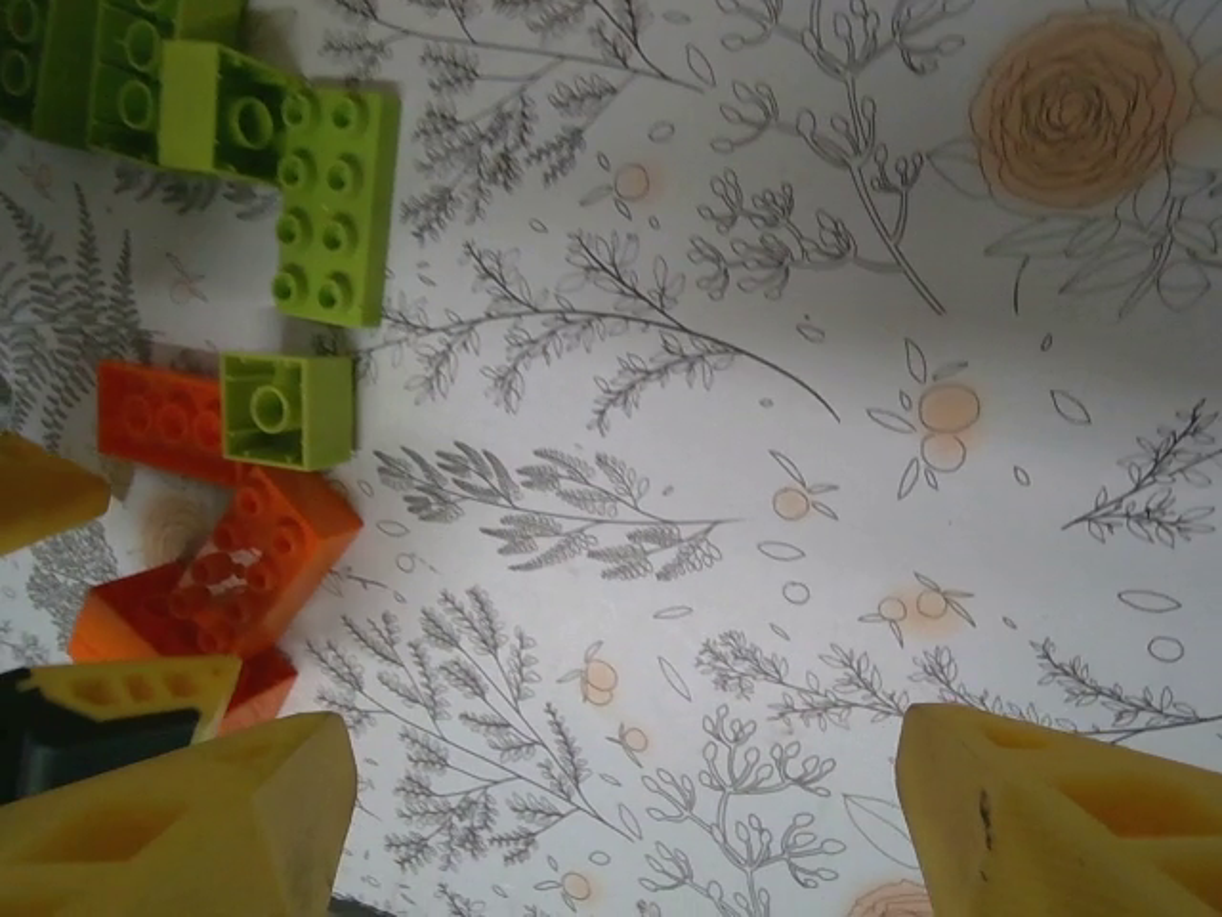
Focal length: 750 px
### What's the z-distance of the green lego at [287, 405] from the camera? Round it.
about 0.21 meters

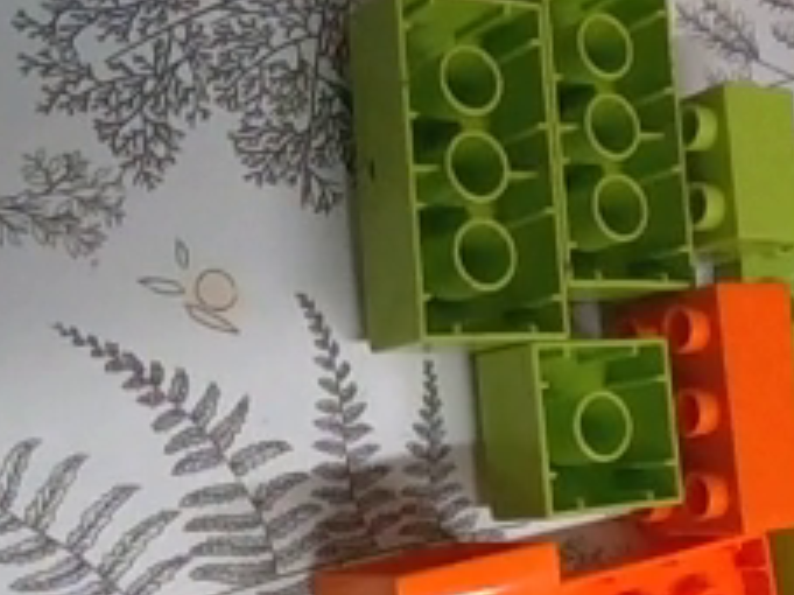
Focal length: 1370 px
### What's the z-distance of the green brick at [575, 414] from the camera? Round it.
about 0.25 meters

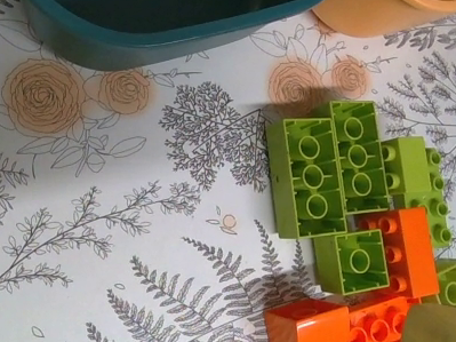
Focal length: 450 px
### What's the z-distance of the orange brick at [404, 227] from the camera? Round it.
about 0.24 meters

